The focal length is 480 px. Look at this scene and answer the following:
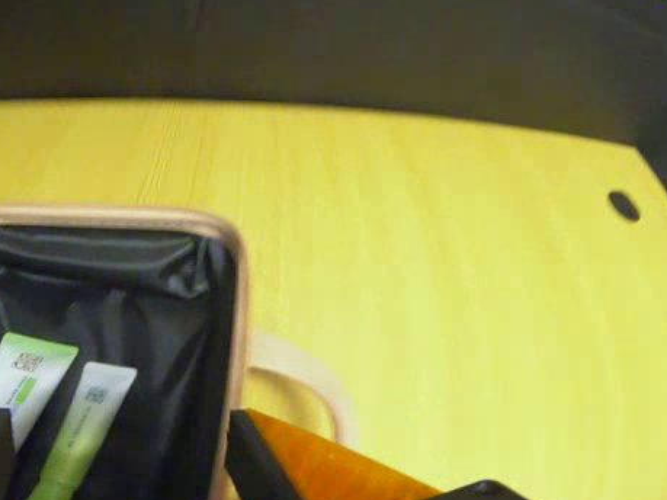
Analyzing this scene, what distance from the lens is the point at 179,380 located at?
284 mm

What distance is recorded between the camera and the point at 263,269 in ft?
1.243

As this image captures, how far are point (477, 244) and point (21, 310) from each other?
1.352ft

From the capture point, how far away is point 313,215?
0.432 meters

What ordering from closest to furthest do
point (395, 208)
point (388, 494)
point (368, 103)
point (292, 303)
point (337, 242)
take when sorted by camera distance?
point (388, 494) → point (292, 303) → point (337, 242) → point (395, 208) → point (368, 103)

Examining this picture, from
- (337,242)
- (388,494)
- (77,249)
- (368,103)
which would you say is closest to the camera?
(388,494)

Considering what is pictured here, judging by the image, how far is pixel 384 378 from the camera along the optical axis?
1.104 feet

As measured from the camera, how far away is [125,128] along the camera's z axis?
0.467 metres

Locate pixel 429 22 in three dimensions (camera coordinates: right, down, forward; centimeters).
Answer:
(12.2, -24.0, 41.7)

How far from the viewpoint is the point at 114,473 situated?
0.763 ft

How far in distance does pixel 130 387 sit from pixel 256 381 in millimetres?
85

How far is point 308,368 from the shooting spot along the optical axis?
0.289 metres

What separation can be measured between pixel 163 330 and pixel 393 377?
0.174 m

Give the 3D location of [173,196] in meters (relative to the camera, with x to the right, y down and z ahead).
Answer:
(-0.148, -0.056, 0.413)

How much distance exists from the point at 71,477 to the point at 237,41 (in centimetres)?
43.7

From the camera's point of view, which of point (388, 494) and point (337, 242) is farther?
point (337, 242)

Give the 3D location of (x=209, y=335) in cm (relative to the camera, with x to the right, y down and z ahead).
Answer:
(-7.7, 6.3, 29.2)

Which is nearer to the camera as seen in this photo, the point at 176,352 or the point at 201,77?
the point at 176,352

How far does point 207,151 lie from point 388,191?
195mm

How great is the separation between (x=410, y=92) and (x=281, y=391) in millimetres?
380

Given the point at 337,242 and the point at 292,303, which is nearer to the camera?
the point at 292,303

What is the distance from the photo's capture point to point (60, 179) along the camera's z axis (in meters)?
0.398

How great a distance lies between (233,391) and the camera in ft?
0.742
